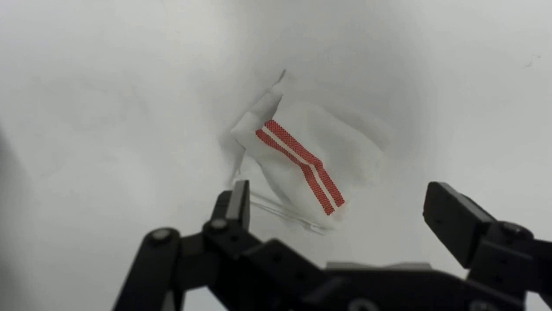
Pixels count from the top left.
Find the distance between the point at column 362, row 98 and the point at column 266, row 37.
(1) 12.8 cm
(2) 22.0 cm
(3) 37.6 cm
(1)
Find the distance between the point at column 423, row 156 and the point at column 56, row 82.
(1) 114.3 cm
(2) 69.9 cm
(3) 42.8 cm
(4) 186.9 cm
(3)
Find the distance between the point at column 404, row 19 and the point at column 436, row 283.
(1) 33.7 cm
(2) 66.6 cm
(1)
